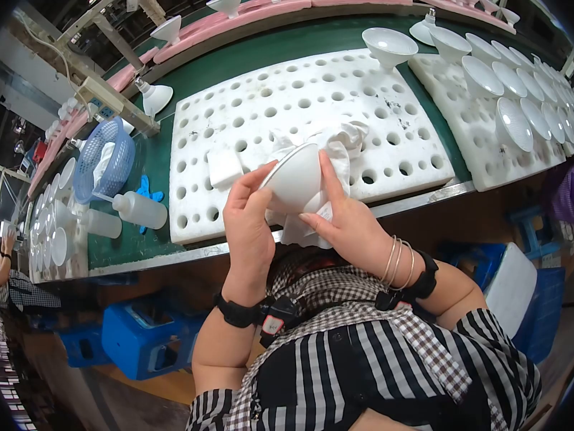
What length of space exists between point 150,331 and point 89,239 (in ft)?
1.45

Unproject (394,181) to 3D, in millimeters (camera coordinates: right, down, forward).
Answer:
(178, -56, 332)

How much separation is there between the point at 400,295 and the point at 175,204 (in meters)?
0.43

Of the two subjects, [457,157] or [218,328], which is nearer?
[218,328]

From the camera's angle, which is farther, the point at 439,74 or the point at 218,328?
the point at 439,74

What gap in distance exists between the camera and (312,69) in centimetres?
41.4

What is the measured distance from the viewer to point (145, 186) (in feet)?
1.54

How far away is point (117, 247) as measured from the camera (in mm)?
460

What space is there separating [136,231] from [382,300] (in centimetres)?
54.5

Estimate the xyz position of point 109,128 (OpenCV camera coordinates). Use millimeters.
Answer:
(-582, -286, 504)

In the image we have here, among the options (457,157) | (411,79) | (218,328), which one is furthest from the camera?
(411,79)

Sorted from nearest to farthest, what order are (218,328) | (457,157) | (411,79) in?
1. (218,328)
2. (457,157)
3. (411,79)

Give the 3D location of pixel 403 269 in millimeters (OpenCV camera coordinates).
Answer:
(143, 66, 238)

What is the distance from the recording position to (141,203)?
0.36 metres

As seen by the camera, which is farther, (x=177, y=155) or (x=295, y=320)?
(x=177, y=155)

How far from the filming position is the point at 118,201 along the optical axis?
0.32 meters

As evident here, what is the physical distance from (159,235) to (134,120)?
0.31 metres

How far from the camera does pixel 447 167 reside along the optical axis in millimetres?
312

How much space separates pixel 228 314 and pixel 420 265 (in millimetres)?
257

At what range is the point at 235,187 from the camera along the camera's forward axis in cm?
26.2

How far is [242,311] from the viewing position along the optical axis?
0.851ft

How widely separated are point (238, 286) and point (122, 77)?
832 mm

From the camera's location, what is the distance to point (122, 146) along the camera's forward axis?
441 mm
